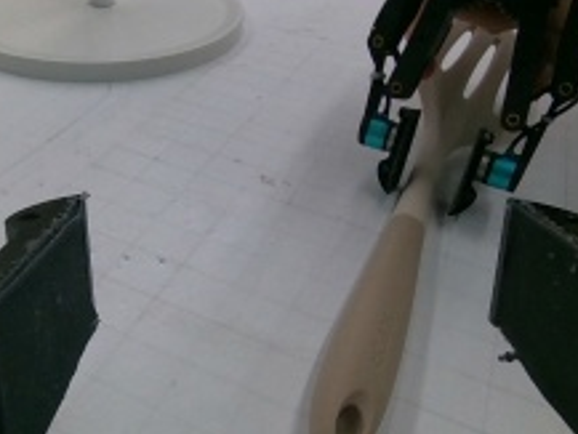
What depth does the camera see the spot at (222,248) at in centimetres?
24.0 cm

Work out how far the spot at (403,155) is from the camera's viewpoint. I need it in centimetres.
27.6 cm

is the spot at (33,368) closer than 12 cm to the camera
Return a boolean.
true

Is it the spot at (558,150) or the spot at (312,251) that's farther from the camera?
the spot at (558,150)

